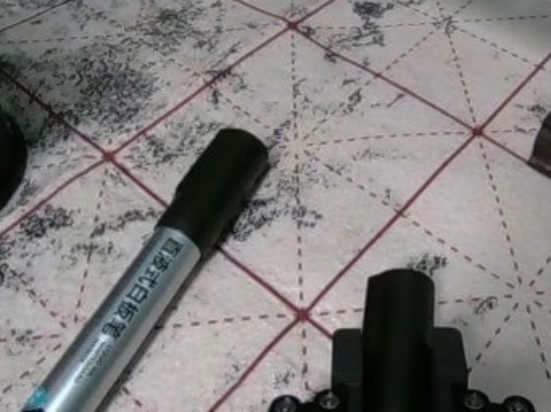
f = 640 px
- How far does the marker near [401, 325] lie from the point of view of this shot (centimetres)? A rough figure will do. Number only.
= 16
- How do point [160, 144] and point [108, 324] compare, which is closer to the camera?
= point [108, 324]
- What's the range from the camera to point [194, 24] (centimetres)? A rough figure will do. Number only.
= 29
- Where along the depth axis is point [84, 179], counting from the camera (centimetres)? A rough figure will do. Number only.
= 24
- How far is it from point [194, 24] over to the marker near [401, 325] (centimetres)? A rough figure will do. Number only.
= 18
- please estimate depth for point [410, 382]
Answer in centimetres. A rough figure will do. Number only.
= 15
- What distance separates point [26, 222] from the camera (centimetres)? A rough figure will do. Number only.
= 23
